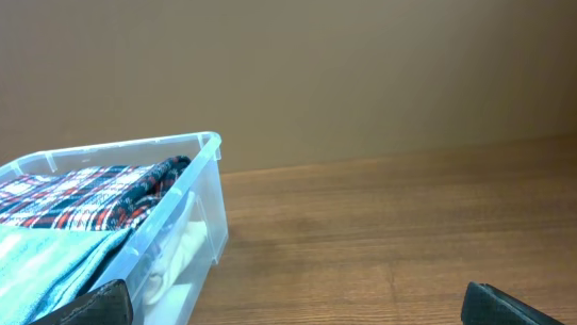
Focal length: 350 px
the depth at the point at (369, 31)? -> The camera is 0.528 m from the point at (369, 31).
Tell me how far into the scene the point at (390, 227) sits, measured from the camera. -> The camera is 0.429 m from the point at (390, 227).
Which one is farther, camera-wise: the point at (131, 182) or the point at (537, 25)? -> The point at (537, 25) is farther.
How far is the point at (198, 9) from where the picture was taken? -> About 0.529 m.
